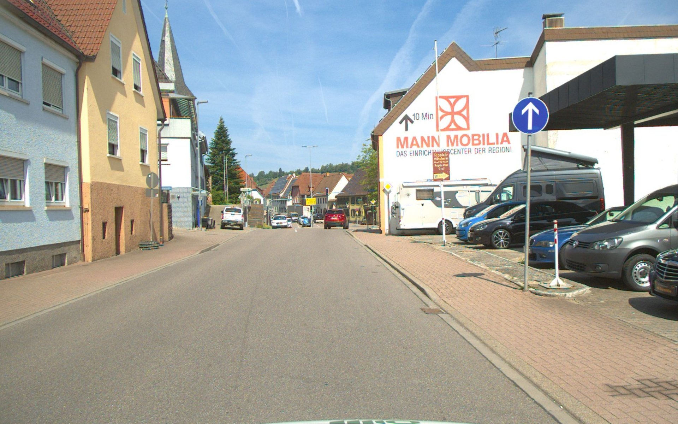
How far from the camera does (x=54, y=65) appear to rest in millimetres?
16097

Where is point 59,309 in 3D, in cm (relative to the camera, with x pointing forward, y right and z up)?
(982, -492, -166)

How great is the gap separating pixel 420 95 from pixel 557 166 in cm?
1116

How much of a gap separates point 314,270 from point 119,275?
16.7 ft

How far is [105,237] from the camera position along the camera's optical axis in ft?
62.0

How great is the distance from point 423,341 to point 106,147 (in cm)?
1575

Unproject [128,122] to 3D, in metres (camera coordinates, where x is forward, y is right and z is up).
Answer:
(21.66, -8.22, 3.11)

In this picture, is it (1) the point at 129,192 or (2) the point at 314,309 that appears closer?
(2) the point at 314,309

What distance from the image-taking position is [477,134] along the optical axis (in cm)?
3293

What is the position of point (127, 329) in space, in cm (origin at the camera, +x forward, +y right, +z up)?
(766, -291, -155)

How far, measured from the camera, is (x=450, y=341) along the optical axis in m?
6.94

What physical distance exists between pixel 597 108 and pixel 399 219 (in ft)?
49.0

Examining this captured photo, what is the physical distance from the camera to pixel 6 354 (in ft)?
22.0

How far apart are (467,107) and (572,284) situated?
24123mm

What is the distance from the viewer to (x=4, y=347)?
7.02m

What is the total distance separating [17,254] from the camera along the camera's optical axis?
13.9 metres

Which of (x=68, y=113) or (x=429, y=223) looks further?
(x=429, y=223)

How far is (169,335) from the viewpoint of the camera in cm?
713

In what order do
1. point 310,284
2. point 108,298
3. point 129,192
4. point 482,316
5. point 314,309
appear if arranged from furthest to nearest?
point 129,192
point 310,284
point 108,298
point 314,309
point 482,316

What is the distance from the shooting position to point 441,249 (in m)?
19.0

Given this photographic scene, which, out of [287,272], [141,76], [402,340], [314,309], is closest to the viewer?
[402,340]

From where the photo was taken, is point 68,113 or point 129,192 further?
point 129,192

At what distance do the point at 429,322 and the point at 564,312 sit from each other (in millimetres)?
1962
